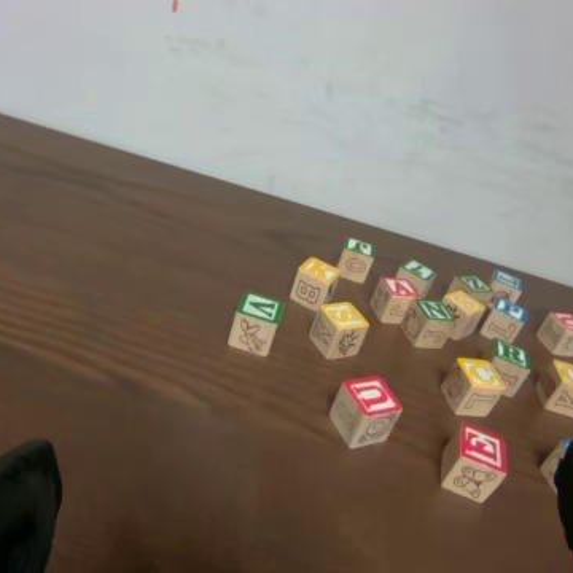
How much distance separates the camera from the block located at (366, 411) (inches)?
12.4 inches
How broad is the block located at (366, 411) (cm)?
4.2 centimetres
